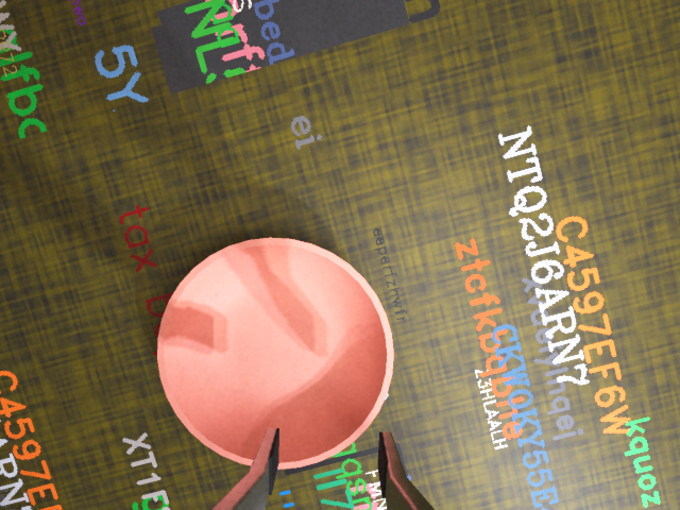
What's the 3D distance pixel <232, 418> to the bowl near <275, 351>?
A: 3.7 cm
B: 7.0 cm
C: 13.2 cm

A

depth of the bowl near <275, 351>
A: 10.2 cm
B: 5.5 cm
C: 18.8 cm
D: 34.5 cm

C

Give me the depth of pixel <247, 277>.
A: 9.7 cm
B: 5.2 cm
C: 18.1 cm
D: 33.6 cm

C

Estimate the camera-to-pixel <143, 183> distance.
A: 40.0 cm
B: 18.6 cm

B

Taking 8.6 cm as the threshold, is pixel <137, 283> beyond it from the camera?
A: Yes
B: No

A

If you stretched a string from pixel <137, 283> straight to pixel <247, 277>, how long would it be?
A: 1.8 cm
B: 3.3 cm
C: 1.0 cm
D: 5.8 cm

D

